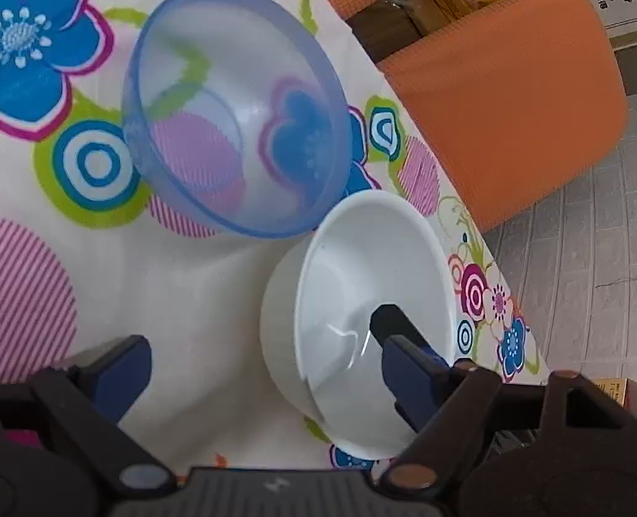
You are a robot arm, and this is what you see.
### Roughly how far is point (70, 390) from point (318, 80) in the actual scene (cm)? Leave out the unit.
16.0

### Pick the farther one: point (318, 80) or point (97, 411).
point (318, 80)

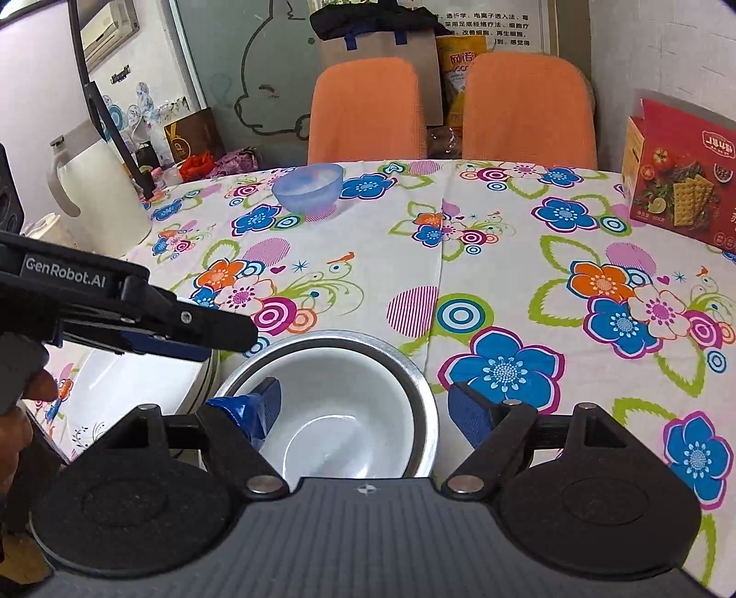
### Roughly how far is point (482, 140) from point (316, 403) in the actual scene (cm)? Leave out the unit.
84.1

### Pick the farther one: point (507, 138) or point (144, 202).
point (507, 138)

